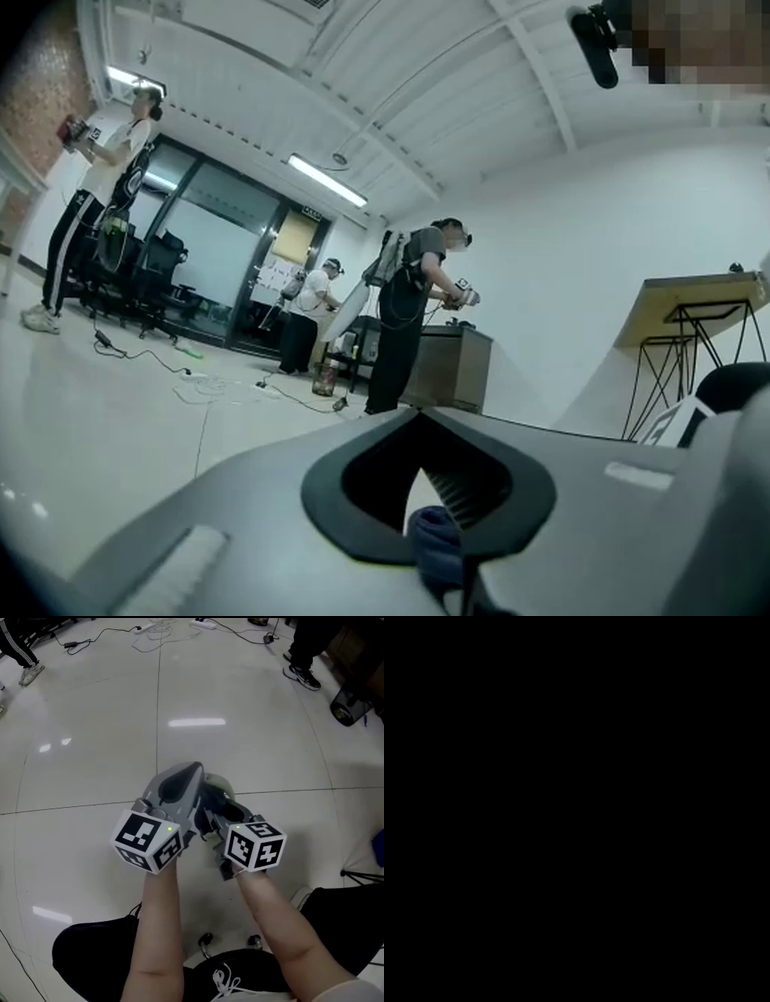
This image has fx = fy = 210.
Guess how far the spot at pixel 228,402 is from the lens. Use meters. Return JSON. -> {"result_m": 0.92}
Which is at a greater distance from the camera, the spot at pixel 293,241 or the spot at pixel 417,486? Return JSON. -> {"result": "spot at pixel 293,241"}
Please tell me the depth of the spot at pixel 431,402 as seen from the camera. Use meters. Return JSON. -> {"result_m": 1.31}
